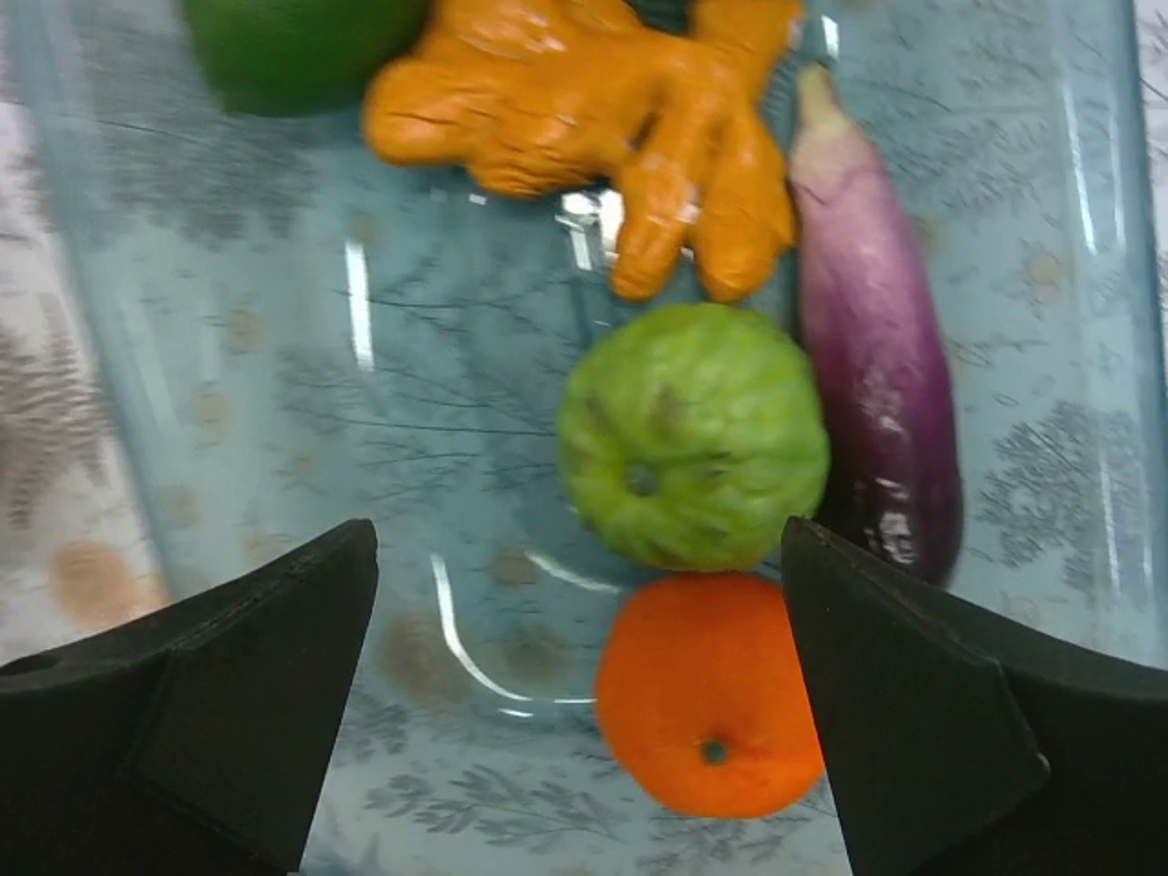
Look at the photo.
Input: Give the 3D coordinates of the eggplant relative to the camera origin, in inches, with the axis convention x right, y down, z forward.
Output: (3.1, -1.1, 7.7)
